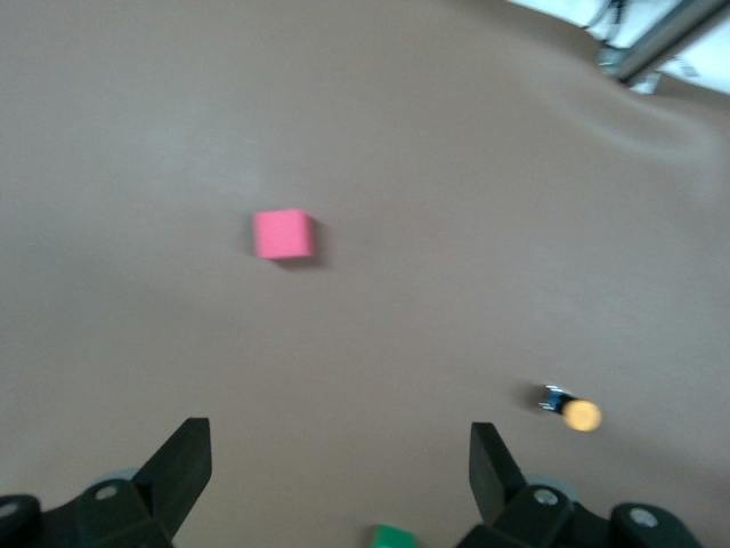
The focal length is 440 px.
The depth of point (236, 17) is 627 mm.
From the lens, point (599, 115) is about 612 mm away.
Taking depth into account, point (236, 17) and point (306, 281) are 390 mm apart.
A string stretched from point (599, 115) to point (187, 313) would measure 644 mm.
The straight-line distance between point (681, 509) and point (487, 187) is 528 mm.
